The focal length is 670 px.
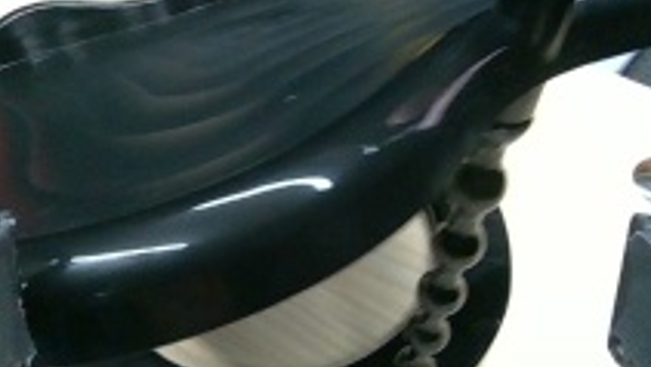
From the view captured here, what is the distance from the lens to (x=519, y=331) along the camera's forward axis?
1.161 feet

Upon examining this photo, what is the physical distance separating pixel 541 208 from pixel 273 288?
338mm

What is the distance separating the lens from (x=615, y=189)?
427mm

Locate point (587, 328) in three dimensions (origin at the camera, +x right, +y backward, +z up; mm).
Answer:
(134, -358, -75)

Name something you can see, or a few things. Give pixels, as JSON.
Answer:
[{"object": "pale dome", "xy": [316, 319]}, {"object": "beaded black post", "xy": [445, 279]}]

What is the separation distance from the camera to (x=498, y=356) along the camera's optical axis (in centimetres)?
34.4

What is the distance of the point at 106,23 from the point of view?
0.317 meters

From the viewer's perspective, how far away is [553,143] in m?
0.452

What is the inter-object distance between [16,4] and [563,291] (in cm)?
45.9

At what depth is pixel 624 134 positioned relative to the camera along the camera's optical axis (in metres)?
0.461

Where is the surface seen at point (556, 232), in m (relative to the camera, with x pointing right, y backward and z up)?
(0.132, -0.400, -0.029)

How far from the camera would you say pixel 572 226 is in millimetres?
404

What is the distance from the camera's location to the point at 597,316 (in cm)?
36.4
